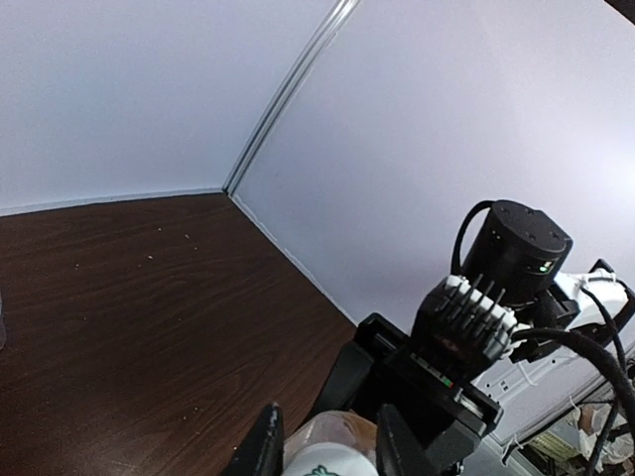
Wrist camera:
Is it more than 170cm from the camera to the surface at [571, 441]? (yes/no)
No
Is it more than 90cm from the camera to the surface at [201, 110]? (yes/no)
No
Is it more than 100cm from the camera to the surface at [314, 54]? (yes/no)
No
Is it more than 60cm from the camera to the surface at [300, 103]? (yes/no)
Yes
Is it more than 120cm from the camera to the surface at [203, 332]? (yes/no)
No
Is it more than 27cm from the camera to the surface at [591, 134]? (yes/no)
Yes
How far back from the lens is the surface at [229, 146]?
79.1cm
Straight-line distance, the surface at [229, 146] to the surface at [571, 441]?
133.3cm
